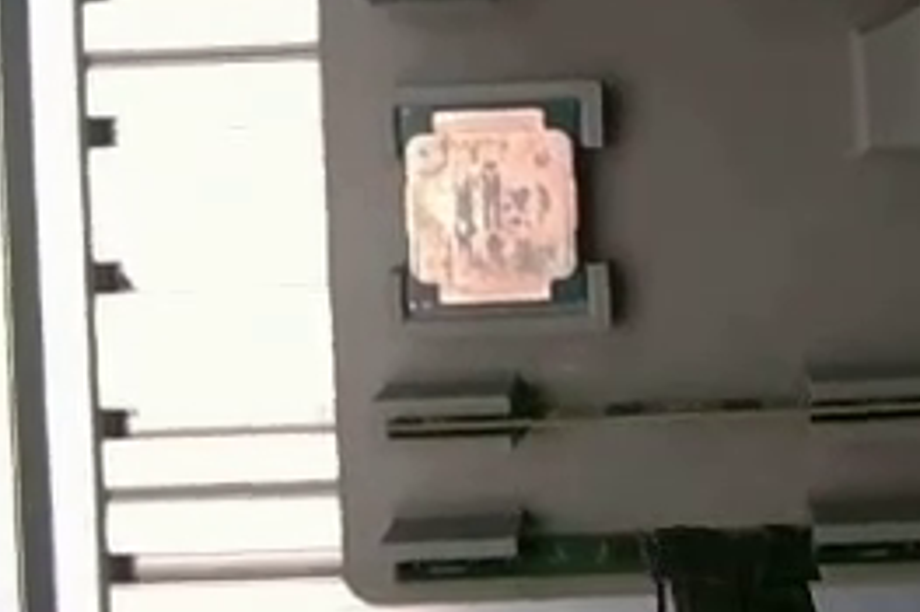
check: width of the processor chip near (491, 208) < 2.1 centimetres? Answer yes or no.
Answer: No
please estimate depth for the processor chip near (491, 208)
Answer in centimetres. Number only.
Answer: 35.0
